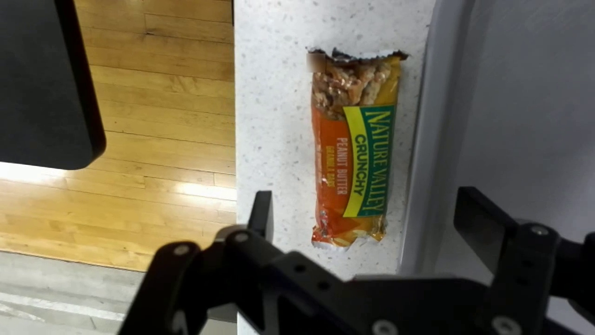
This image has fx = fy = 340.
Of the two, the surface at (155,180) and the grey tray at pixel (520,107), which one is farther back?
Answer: the surface at (155,180)
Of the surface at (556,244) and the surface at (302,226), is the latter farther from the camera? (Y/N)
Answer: Y
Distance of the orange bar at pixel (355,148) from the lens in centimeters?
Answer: 17.3 cm
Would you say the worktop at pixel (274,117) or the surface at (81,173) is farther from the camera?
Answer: the surface at (81,173)
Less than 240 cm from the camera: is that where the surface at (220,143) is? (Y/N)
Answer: Y
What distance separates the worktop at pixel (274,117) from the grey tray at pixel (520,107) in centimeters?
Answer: 13.2 cm
